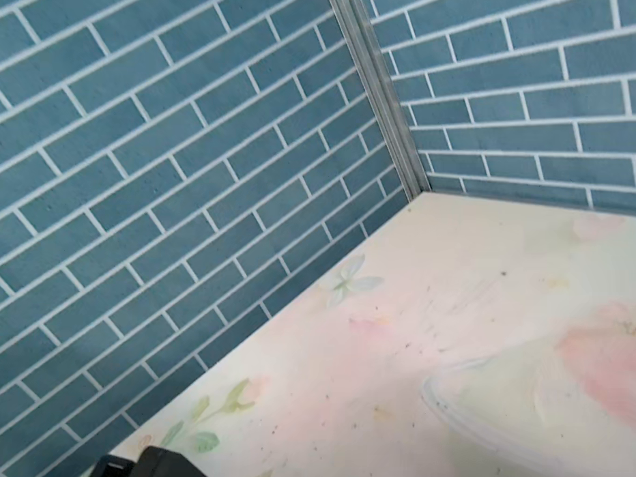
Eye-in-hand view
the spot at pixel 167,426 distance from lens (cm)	59.1
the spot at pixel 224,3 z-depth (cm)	66.1
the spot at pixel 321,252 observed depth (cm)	79.0
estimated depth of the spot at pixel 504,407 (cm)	37.5
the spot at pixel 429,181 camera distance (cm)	83.9
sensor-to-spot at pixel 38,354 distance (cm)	60.7
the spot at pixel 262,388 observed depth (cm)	55.9
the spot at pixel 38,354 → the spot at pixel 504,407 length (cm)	57.3
